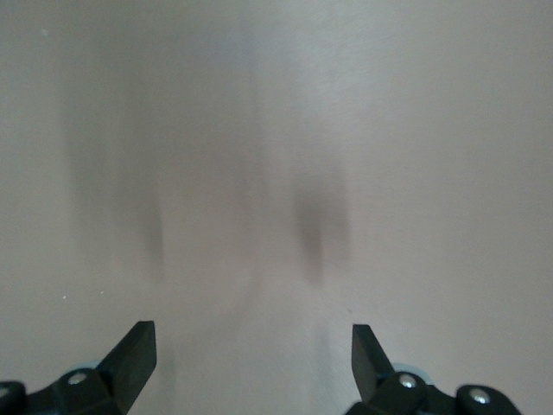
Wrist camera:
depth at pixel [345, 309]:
19 centimeters
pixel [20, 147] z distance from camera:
20 centimeters
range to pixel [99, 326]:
20 centimeters
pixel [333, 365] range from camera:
20 centimeters
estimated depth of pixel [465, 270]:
19 centimeters
